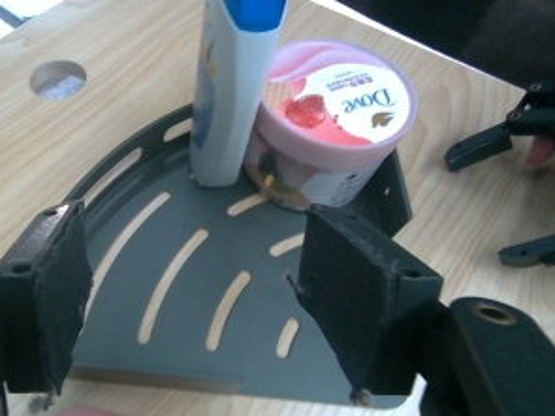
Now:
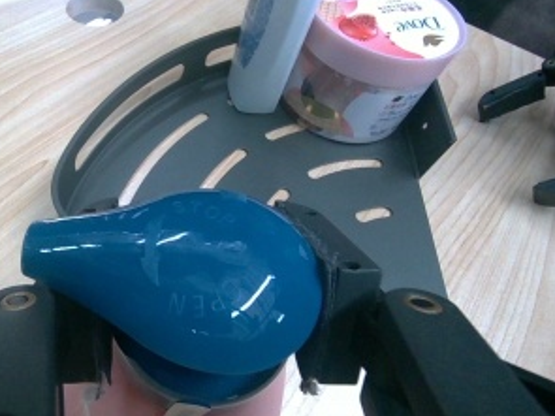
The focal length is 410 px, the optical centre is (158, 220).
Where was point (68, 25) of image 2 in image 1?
[31, 102]
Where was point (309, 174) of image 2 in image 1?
[271, 251]
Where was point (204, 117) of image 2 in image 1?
[166, 196]
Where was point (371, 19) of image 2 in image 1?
[319, 101]
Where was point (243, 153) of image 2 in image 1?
[205, 233]
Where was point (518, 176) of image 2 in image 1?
[487, 231]
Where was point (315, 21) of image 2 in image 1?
[261, 108]
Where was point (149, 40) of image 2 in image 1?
[112, 110]
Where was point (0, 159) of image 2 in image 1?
out of view
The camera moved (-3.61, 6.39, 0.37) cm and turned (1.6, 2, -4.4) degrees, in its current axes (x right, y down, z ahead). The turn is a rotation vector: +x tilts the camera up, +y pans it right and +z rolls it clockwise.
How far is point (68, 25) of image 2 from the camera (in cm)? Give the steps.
Match in image 1: (31, 102)
Lens distortion: small
Corrected for the turn = (31, 102) rotated by (-1.6, -2, 4.4) degrees = (25, 103)
Disparity in y = 103 - 25 = 78 px
Pixels from centre = 103 - 220 = -117 px
Depth = (focal length * move down - pixels from centre * move ahead) / disparity = (410 * 6.39 - (-117) * 0.37) / 78 = (2619.9 - (-43.29)) / 78 = 2663.19 / 78 = 34.1 cm
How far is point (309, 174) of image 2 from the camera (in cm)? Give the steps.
Match in image 1: (271, 251)
Lens distortion: small
Corrected for the turn = (271, 251) rotated by (-1.6, -2, 4.4) degrees = (253, 270)
Disparity in y = 270 - 174 = 96 px
Pixels from centre = 270 - 220 = 50 px
Depth = (focal length * move down - pixels from centre * move ahead) / disparity = (410 * 6.39 - 50 * 0.37) / 96 = (2619.9 - 18.5) / 96 = 2601.4 / 96 = 27.1 cm
